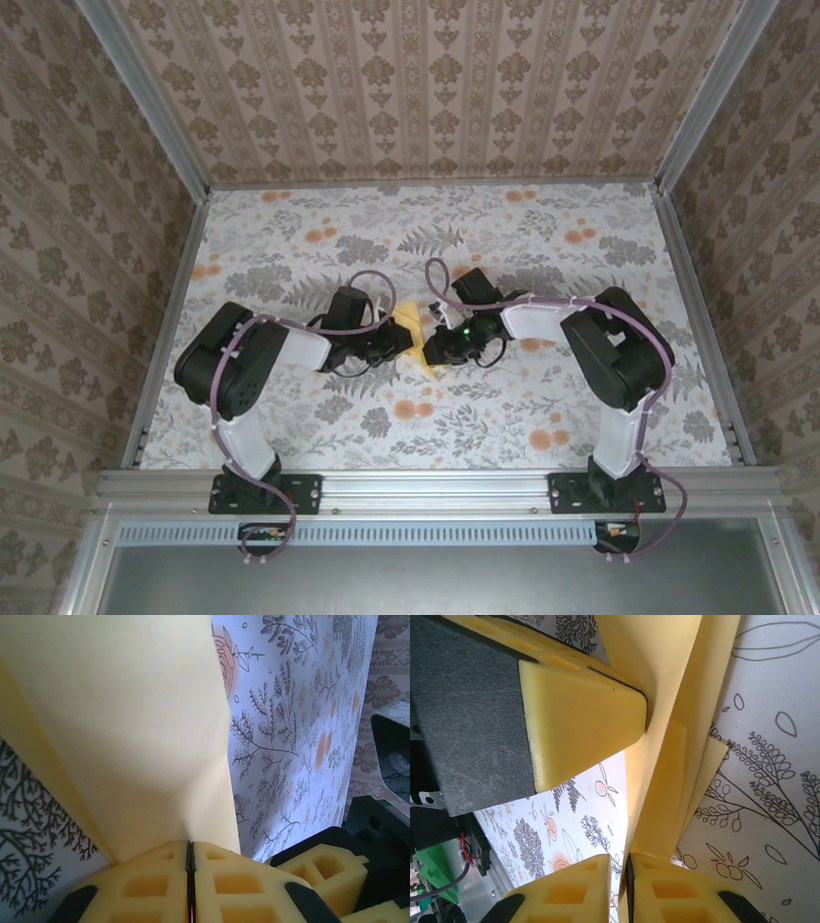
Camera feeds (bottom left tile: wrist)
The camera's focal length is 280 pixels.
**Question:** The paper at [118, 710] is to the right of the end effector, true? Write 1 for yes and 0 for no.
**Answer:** 0

